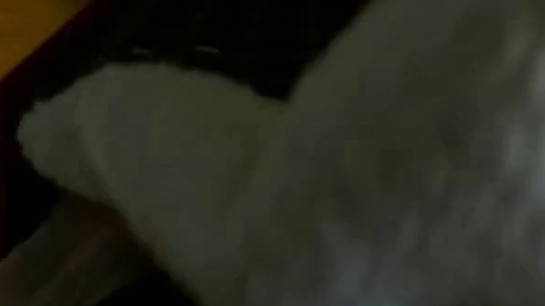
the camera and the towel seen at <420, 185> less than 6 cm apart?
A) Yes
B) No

B

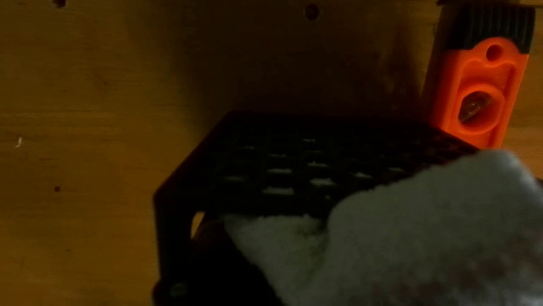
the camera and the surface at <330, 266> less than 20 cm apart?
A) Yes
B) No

A

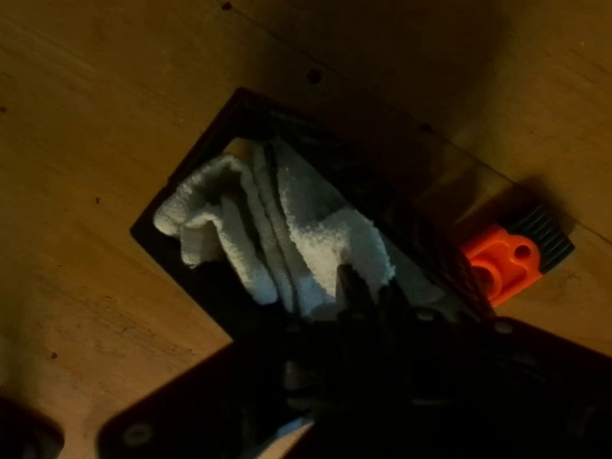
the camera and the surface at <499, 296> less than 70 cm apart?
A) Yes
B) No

A

